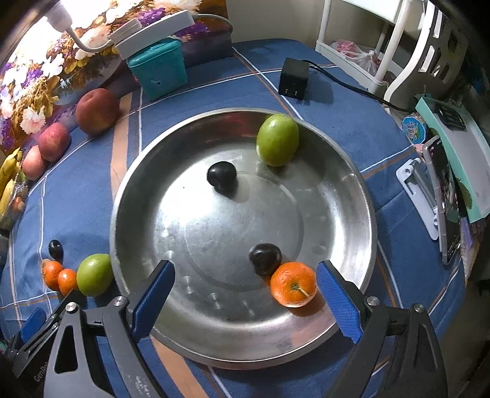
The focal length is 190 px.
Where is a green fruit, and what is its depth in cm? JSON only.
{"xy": [278, 137], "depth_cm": 15.3}
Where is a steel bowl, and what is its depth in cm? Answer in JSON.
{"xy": [220, 317], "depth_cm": 14.5}
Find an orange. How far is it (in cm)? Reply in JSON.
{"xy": [293, 282], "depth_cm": 12.8}
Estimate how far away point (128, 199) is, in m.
0.16
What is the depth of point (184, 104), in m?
0.23
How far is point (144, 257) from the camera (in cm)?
15.6
